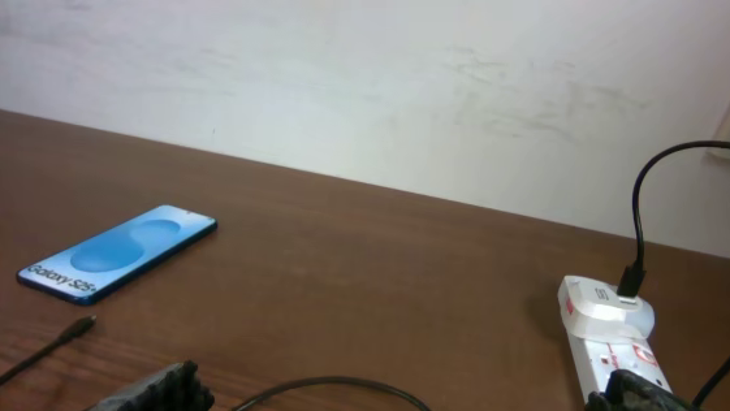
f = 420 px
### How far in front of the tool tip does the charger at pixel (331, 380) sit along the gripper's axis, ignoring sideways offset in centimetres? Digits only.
16.3

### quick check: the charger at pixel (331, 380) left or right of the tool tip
left

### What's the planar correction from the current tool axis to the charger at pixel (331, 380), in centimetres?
5.5 to the left; 15.4 down

